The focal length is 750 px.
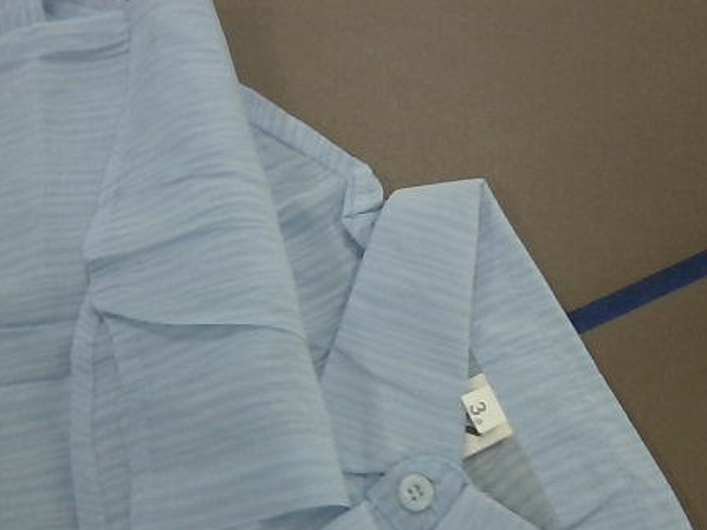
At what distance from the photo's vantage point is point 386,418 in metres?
0.273

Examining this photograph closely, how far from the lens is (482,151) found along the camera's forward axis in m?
0.328

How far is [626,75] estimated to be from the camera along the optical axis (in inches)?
13.35

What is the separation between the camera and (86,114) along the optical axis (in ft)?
1.162

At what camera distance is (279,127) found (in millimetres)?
342

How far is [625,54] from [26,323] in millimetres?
286

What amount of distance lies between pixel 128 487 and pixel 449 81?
0.718 ft

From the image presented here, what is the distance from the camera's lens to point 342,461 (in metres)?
0.266

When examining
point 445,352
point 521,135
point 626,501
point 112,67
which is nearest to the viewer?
point 626,501

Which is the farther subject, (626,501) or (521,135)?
(521,135)

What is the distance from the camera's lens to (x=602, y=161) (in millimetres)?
320

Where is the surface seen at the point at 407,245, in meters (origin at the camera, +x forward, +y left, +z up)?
(0.305, -0.022, 0.008)

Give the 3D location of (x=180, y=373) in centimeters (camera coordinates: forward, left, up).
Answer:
(28.3, 6.4, -4.1)

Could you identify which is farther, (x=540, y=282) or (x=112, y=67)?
(x=112, y=67)

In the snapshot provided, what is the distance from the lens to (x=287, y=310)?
0.284 m

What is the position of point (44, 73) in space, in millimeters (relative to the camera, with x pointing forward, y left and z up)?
(368, 147, 91)

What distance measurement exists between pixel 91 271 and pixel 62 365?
1.56 inches

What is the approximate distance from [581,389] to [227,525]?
13.5 centimetres

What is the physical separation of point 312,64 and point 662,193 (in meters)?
0.169

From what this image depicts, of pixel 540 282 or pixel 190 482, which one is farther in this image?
pixel 540 282

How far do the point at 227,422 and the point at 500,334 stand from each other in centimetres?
10.6

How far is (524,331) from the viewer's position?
0.284m

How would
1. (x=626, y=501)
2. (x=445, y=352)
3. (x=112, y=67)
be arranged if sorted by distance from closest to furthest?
(x=626, y=501)
(x=445, y=352)
(x=112, y=67)
